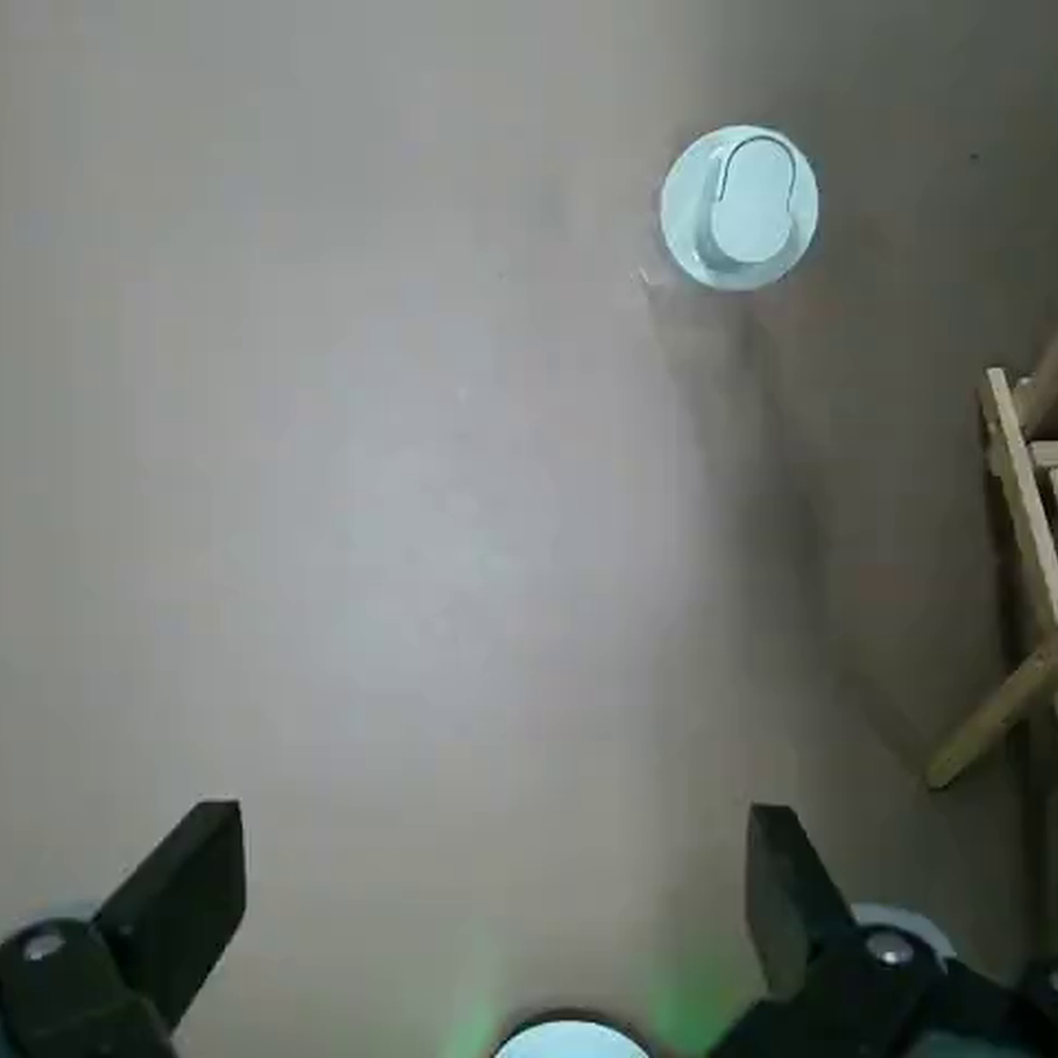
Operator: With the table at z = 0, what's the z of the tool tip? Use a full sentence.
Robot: To bring its tips level with the table, the hand must descend 43.5cm.
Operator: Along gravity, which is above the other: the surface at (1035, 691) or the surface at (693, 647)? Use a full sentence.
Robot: The one that's higher is the surface at (1035, 691).
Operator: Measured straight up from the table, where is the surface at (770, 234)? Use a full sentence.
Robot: Measured up from the table, the surface at (770, 234) is at 24.7cm.
